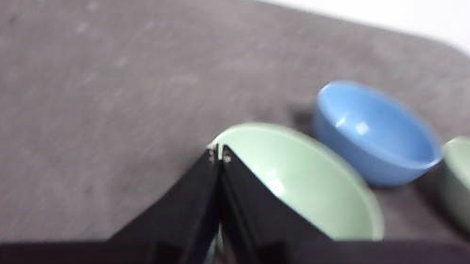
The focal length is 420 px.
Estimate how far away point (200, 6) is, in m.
0.740
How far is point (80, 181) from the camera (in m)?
0.317
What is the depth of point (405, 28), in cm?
105.4
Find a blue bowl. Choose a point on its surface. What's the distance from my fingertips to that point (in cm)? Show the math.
Where the fingertips would meet: pixel (218, 159), depth ≈ 13.3 cm
Blue bowl: pixel (387, 143), depth ≈ 51.1 cm
Ahead = object depth - fingertip depth = 51.1 - 13.3 = 37.8 cm
Right of the fingertips ≈ 20.2 cm
Down from the fingertips ≈ 5.7 cm
Distance = sqrt(ahead^2 + right^2 + down^2) = sqrt(37.8^2 + 20.2^2 + 5.7^2) = 43.2 cm
